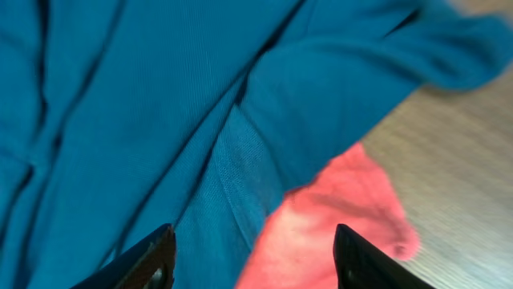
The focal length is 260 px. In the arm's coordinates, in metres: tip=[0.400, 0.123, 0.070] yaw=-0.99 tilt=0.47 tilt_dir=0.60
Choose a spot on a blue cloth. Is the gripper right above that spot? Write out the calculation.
Blue cloth: pixel (184, 103)
Spot straight below the gripper: (255, 205)
Gap right in the image ≈ -0.037 m
Gap up in the image ≈ 0.054 m
Image right, in the arm's axes = (cos(yaw), sin(yaw)) = (cos(-0.99), sin(-0.99)) = (0.549, -0.836)
Image up, in the arm's axes = (-sin(yaw), cos(yaw)) = (0.836, 0.549)
Move = gap right × image right + gap up × image up = -0.037 × (0.549, -0.836) + 0.054 × (0.836, 0.549) = (0.025, 0.061) m
New position = tip + move = (0.400, 0.123) + (0.025, 0.061) = (0.425, 0.184) m
Length of the move = √(0.025² + 0.061²) = 0.066 m
Lined up (within 0.02 m)? 0.066 ≥ 0.02, so no
